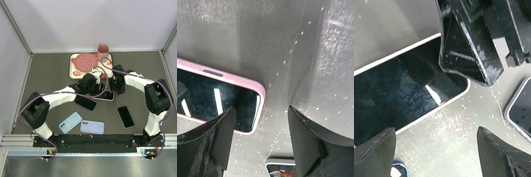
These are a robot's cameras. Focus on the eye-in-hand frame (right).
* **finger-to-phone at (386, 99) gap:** 7.9 cm.
